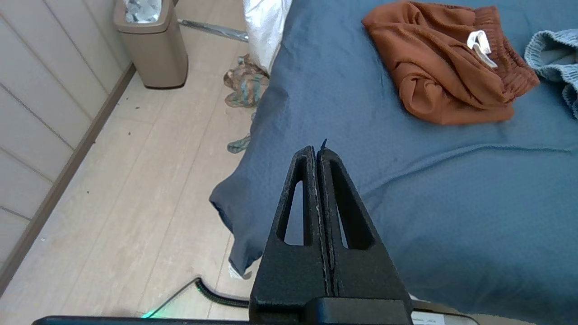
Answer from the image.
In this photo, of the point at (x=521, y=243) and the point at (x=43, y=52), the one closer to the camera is the point at (x=521, y=243).
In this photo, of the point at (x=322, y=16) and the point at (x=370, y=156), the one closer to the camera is the point at (x=370, y=156).
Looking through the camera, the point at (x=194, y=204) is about 913 millimeters away.
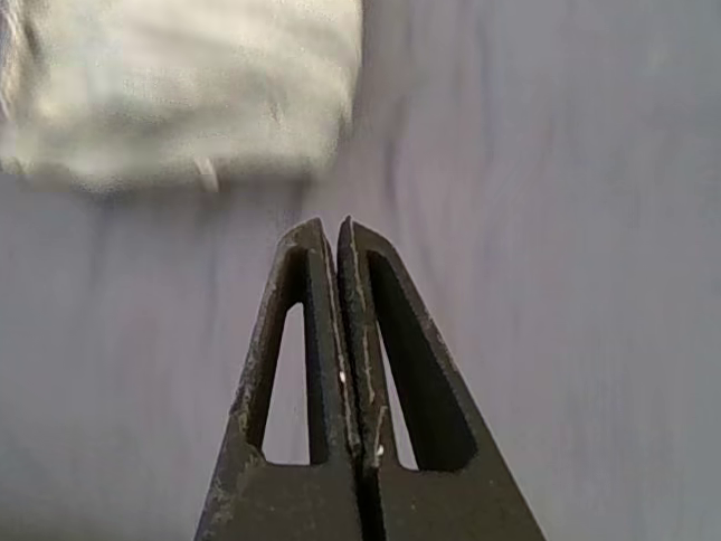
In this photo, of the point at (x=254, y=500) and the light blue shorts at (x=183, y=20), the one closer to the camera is the point at (x=254, y=500).
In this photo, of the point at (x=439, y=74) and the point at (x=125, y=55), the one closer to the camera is the point at (x=125, y=55).
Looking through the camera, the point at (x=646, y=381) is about 493 millimeters away.
